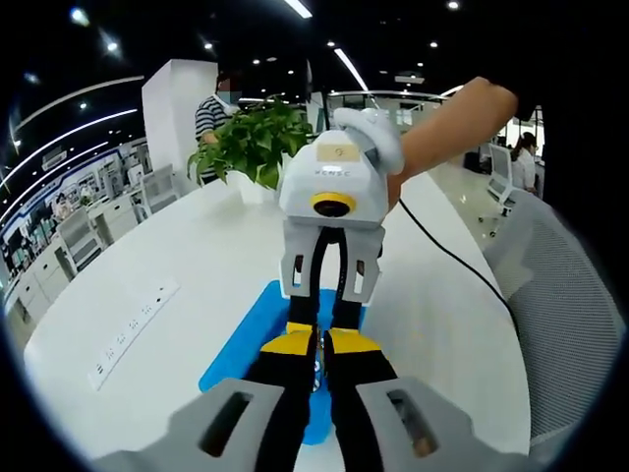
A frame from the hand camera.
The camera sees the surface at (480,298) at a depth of 10 inches.
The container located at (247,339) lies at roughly 8 inches from the camera.
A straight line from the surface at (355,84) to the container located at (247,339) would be 249 inches long.
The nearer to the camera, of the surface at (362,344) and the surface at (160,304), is the surface at (362,344).
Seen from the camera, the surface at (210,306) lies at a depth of 11 inches.
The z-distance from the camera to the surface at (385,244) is 16 inches.
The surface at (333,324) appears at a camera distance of 6 inches.
